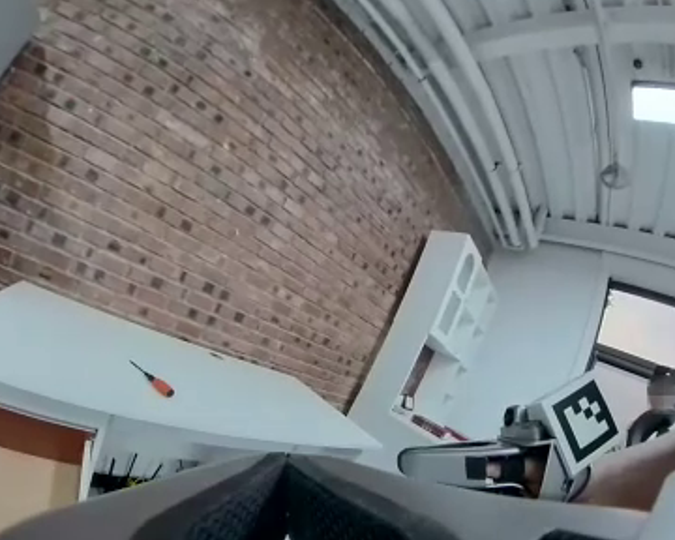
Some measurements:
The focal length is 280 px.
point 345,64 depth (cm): 137.3
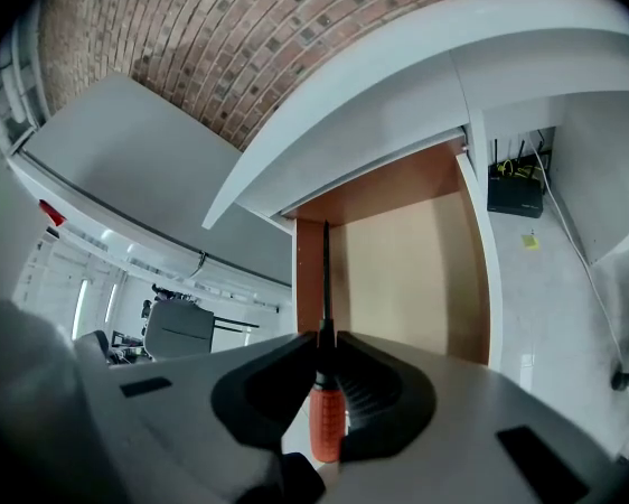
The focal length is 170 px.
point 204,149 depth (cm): 55.8
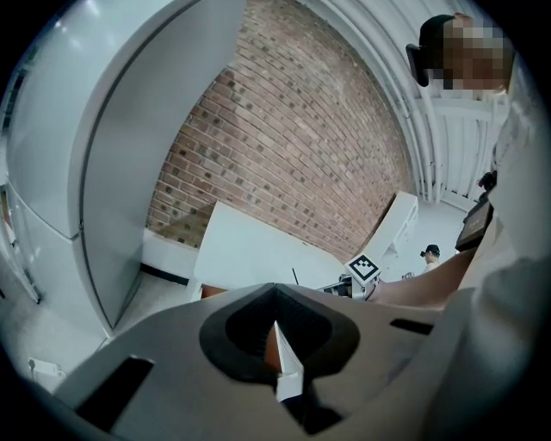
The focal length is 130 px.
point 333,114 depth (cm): 75.8
